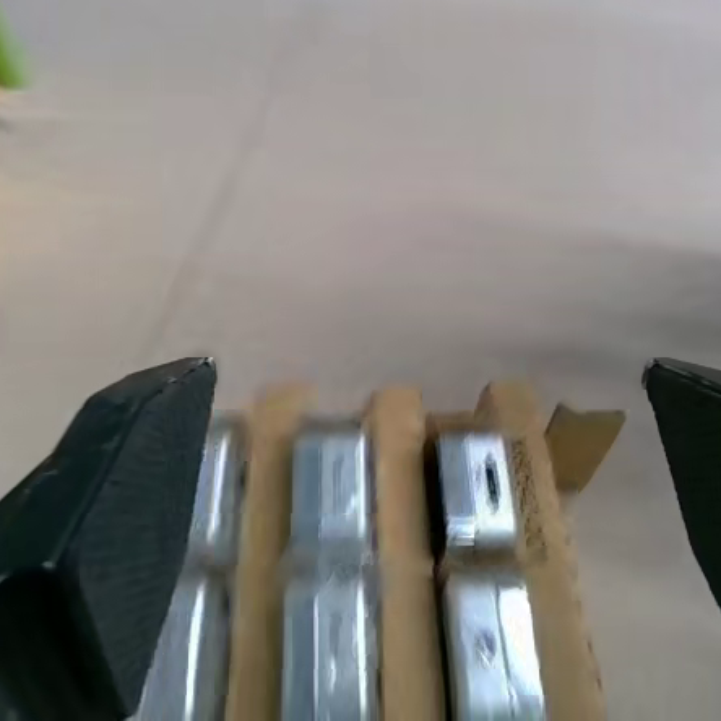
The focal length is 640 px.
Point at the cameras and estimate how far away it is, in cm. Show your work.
Pixel: (330, 494)
Opposite edges: (293, 492), (372, 492)
Span in the image = 372 − 293 = 79 px
Actual span ≈ 2.5 cm
Distance = focal length × actual span / span in the image = 640 × 2.5 / 79 = 20.3 cm
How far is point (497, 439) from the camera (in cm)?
21.7
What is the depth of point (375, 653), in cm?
17.6
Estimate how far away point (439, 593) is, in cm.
18.9
